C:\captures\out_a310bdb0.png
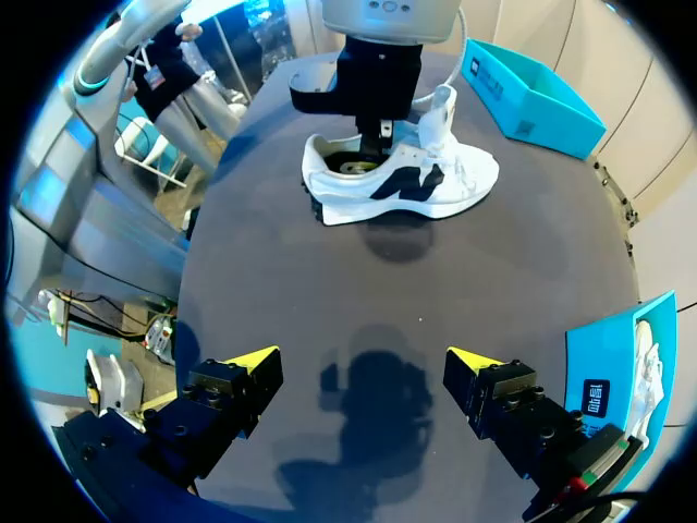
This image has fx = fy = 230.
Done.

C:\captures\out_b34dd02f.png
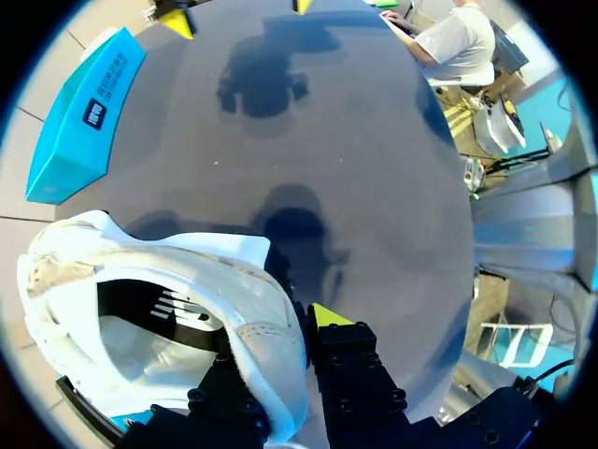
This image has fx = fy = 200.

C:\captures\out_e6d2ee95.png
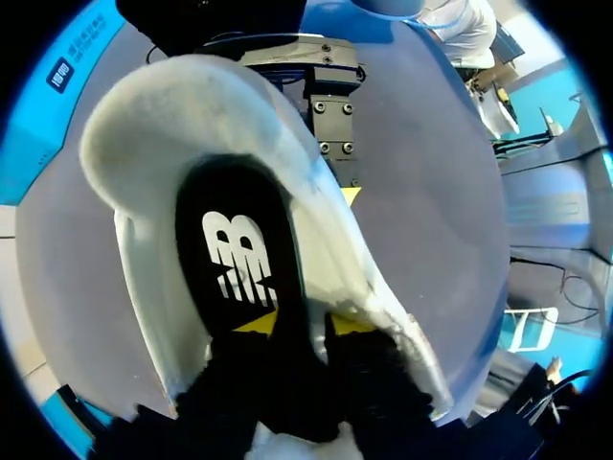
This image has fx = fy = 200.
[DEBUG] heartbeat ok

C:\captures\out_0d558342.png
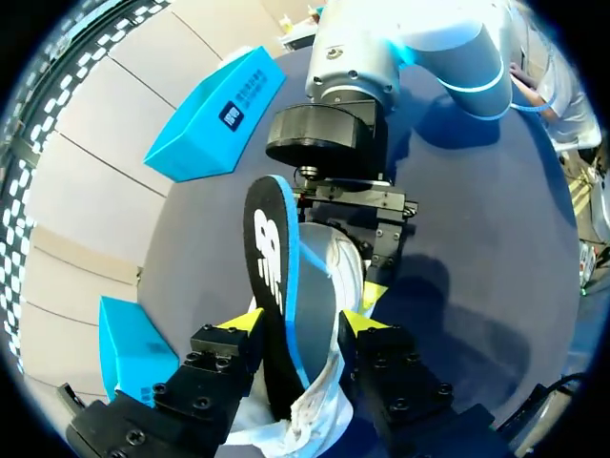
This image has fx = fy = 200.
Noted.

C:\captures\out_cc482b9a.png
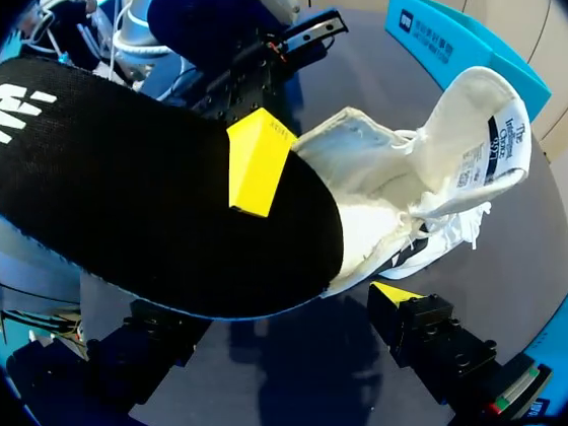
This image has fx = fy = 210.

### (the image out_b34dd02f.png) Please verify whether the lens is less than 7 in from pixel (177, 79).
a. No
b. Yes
a

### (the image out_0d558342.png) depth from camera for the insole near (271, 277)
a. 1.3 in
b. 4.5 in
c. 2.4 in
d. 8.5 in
b

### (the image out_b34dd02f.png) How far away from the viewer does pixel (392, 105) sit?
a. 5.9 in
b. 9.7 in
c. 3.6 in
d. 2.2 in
b

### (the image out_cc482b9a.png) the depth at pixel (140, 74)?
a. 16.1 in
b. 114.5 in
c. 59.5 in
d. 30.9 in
c

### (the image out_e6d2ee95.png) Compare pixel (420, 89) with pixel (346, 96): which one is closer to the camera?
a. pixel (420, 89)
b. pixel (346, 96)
b

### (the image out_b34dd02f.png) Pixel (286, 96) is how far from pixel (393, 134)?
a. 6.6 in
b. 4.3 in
a

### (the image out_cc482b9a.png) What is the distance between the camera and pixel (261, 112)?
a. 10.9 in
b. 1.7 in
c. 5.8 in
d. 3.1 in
d

